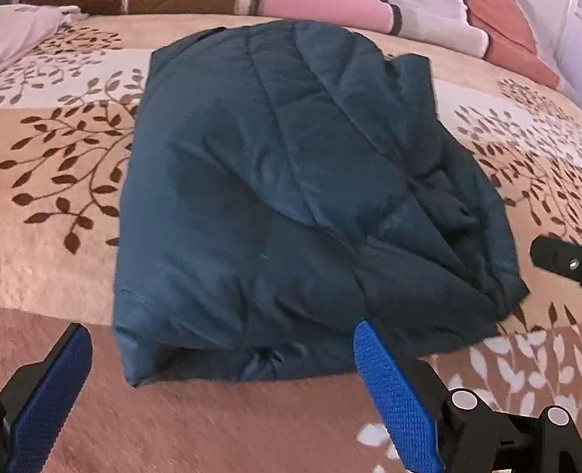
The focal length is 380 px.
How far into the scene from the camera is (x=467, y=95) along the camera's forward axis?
69.1cm

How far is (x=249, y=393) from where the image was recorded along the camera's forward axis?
230 millimetres

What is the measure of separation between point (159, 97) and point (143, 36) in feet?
1.840

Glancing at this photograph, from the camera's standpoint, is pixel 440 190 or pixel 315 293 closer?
pixel 315 293

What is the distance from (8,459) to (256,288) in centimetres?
13.7

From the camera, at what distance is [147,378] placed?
19.1 cm

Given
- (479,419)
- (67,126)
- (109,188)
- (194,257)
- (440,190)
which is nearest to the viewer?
(479,419)

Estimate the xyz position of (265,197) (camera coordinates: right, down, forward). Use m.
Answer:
(-0.014, -0.022, 0.210)

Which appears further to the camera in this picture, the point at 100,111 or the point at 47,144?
the point at 100,111

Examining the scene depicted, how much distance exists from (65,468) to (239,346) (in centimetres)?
14.0

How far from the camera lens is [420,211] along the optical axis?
8.29 inches

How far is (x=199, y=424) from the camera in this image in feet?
0.688

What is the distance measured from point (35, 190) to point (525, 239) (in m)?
0.550

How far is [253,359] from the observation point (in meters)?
0.214

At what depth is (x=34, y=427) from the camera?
60 mm

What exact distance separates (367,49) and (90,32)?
2.368 feet

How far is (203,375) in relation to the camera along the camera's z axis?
20.7 cm

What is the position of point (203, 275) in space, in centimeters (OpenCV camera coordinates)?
(-4.2, 1.9, 17.6)

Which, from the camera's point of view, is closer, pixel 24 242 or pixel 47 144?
pixel 24 242

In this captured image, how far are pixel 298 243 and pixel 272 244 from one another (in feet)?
0.042

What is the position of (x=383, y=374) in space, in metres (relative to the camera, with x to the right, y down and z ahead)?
(0.027, 0.038, 0.097)

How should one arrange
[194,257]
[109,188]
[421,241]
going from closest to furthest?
[194,257], [421,241], [109,188]

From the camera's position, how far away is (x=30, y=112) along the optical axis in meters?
0.411
